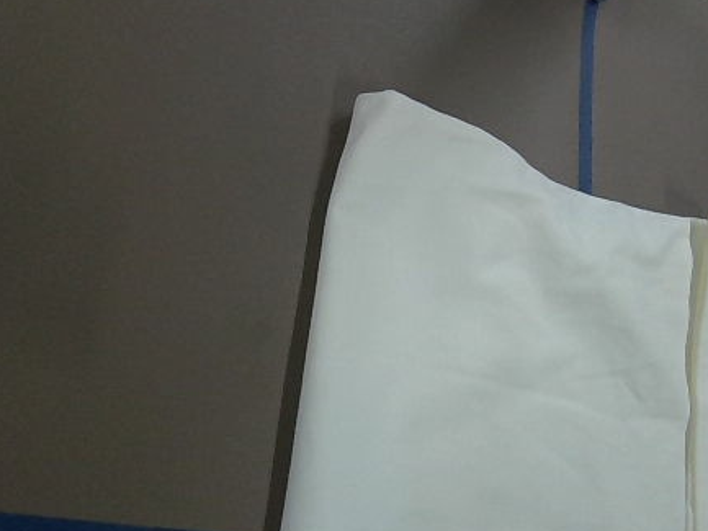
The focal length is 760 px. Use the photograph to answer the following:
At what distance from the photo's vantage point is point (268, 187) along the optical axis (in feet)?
1.14

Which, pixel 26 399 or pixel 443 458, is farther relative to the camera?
pixel 443 458

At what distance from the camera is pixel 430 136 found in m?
0.39

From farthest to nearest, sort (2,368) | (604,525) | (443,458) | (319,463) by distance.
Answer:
(604,525), (443,458), (319,463), (2,368)

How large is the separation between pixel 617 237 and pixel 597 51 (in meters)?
0.12

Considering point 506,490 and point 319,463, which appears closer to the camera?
point 319,463

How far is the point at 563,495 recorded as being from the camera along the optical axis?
363 mm

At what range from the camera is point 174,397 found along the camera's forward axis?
1.001 feet

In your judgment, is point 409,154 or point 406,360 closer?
point 406,360

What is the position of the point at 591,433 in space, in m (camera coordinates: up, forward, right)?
(-0.086, 0.380, 0.121)

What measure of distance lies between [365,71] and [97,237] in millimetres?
159

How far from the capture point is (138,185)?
32.3 cm

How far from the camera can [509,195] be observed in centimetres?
40.2

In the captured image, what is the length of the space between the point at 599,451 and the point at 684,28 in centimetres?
30.5

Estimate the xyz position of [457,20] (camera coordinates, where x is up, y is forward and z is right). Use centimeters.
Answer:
(13.7, 42.3, 5.8)

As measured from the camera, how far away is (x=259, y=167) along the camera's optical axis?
348 mm

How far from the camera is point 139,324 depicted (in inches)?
12.12

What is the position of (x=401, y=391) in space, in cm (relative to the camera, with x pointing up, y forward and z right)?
(-5.7, 34.3, 2.1)

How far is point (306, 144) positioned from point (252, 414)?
128 millimetres

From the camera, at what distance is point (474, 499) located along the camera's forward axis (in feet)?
1.13

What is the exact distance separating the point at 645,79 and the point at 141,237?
1.094 ft

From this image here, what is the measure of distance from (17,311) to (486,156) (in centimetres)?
23.6

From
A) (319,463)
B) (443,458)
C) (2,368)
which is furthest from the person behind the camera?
(443,458)
